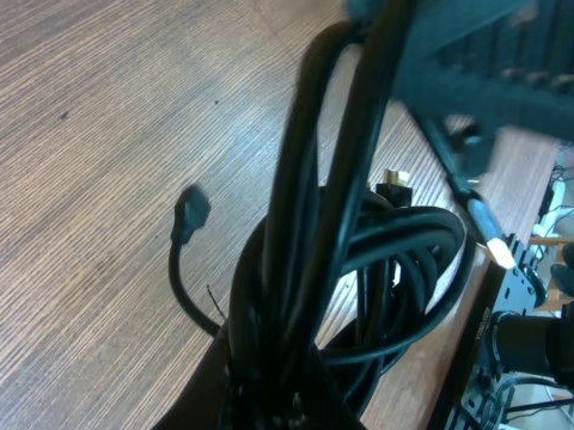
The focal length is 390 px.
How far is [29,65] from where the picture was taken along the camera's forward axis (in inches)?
10.55

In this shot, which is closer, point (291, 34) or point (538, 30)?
point (538, 30)

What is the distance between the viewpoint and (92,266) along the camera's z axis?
10.57 inches

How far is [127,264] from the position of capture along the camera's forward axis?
28.1 cm

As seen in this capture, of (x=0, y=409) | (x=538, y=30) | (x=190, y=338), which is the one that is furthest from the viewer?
(x=190, y=338)

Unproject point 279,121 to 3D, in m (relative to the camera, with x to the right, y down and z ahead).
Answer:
(-0.008, -0.091, 0.378)

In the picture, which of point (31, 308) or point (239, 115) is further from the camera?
point (239, 115)

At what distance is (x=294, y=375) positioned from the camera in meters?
0.073

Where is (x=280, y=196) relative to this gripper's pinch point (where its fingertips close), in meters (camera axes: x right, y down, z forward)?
(0.005, -0.038, -0.006)

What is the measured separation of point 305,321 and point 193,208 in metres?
0.247

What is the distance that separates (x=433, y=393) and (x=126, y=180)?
1.259 feet

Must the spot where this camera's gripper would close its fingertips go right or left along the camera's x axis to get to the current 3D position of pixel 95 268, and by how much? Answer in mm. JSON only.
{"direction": "left", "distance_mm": 131}

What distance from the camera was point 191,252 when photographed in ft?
1.016

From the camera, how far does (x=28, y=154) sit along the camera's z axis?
25.8 cm

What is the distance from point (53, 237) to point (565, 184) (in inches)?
104.98

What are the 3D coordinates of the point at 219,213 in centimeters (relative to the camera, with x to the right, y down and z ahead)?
(-5.8, -0.1, 32.8)

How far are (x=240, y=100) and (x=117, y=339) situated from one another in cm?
22.9

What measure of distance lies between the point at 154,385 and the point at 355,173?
26.0 centimetres

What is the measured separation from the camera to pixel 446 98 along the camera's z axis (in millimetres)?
93

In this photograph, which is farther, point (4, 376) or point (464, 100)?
point (4, 376)

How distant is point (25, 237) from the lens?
0.249 meters

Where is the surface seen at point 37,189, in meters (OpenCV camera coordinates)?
(-0.173, -0.018, 0.258)

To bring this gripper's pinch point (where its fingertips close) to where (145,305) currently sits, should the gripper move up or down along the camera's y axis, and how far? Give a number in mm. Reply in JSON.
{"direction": "down", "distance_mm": 34}

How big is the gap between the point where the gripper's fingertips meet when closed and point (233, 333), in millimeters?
15

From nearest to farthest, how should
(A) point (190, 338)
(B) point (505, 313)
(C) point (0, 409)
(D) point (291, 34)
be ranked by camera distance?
(C) point (0, 409) < (A) point (190, 338) < (D) point (291, 34) < (B) point (505, 313)

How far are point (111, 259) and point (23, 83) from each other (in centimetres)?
14.1

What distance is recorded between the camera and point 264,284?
0.088 m
